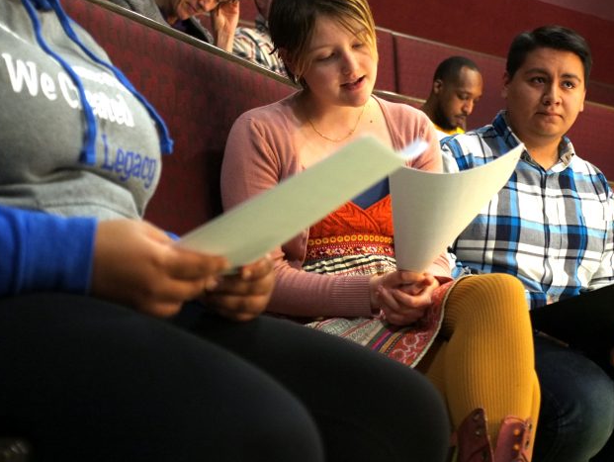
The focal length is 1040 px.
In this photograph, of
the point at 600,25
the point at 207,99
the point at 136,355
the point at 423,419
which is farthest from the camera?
the point at 600,25

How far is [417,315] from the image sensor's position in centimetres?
108

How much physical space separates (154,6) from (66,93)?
110 centimetres

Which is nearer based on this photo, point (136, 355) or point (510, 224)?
point (136, 355)

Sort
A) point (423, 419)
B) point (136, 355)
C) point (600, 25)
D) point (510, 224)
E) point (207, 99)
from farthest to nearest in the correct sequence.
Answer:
1. point (600, 25)
2. point (510, 224)
3. point (207, 99)
4. point (423, 419)
5. point (136, 355)

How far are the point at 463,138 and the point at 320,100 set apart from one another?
413 mm

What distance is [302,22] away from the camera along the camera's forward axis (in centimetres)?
126

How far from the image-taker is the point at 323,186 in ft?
1.85

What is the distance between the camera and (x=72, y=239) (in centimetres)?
59

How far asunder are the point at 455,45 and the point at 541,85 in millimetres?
2465

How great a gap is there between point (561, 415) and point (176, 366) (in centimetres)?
81

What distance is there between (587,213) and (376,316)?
1.93 feet

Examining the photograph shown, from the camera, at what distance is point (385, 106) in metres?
1.35

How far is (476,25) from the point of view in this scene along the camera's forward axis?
409 centimetres

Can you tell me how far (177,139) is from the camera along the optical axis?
1.16m

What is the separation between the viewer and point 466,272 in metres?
1.49

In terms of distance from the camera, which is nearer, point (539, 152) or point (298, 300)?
point (298, 300)

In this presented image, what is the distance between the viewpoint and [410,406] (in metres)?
0.73

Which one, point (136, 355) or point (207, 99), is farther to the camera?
point (207, 99)

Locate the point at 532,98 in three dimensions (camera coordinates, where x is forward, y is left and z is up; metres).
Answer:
(1.61, -0.35, 0.21)

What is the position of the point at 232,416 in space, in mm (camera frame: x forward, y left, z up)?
(558, 39, -98)

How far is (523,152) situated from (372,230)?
0.48 meters

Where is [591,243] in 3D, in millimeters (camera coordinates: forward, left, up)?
(1563, -433, -20)
